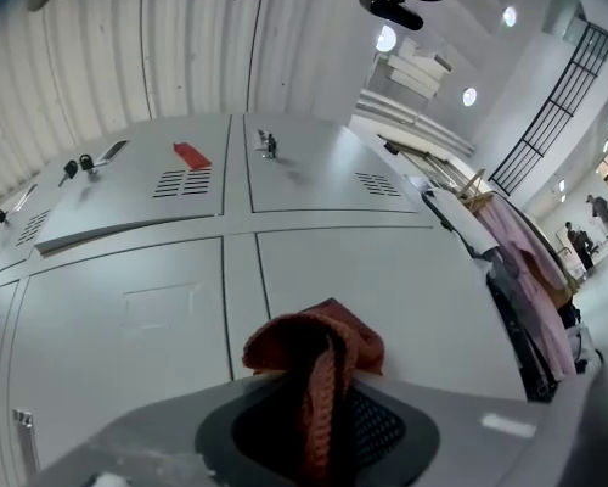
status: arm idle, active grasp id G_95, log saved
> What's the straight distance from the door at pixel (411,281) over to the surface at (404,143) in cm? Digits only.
483.4
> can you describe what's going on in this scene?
a gripper is holding a reddish-brown knitted cloth in front of a bank of pale grey metal lockers. clothes hang off to the right, and there's a bright room with ceiling lights and barred windows beyond them.
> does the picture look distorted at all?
yes, it has a wide fisheye look that makes straight edges bend.
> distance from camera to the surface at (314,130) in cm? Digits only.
42.9
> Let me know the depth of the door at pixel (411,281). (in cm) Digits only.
17.5
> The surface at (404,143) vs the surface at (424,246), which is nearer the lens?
surface at (424,246)
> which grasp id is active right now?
the active grasp id is G_95.
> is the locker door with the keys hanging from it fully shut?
no, it looks slightly ajar, with a gap along its edge.
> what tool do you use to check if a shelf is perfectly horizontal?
a spirit level
